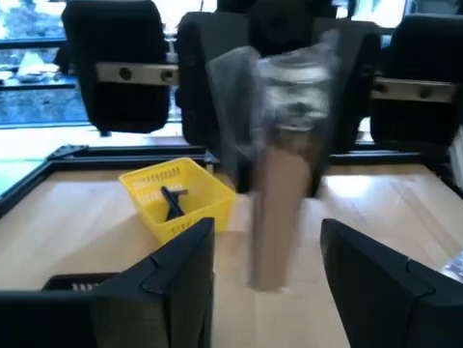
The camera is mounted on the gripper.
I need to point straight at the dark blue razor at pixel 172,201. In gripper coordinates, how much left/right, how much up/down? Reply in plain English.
The gripper should go 11.0 cm left and 13.7 cm down.
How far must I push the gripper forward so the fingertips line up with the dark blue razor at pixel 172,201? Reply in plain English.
Approx. 32.8 cm.
